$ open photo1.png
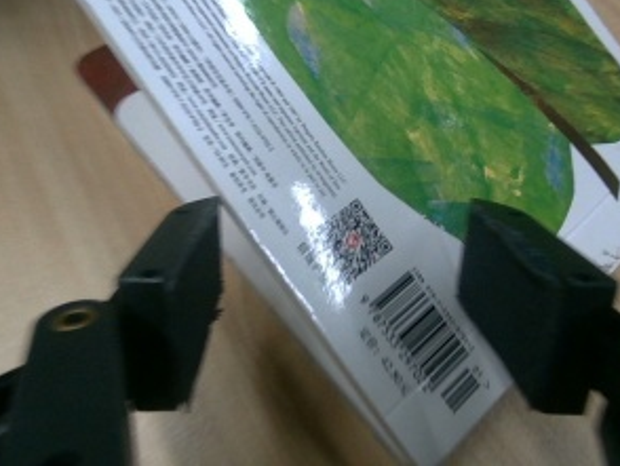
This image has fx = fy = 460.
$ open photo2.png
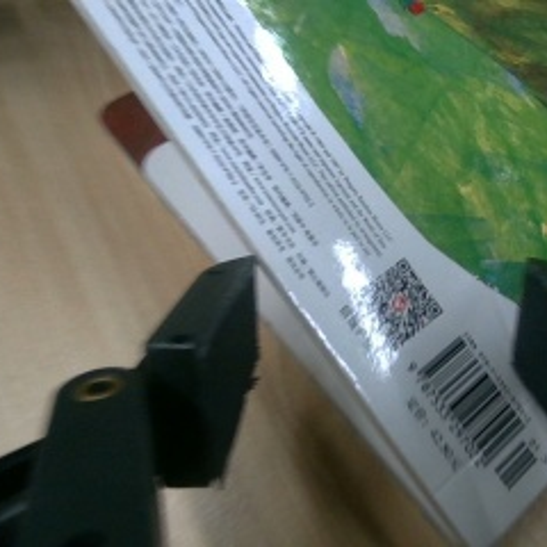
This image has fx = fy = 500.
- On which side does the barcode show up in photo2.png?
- right
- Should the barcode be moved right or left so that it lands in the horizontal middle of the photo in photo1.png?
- left
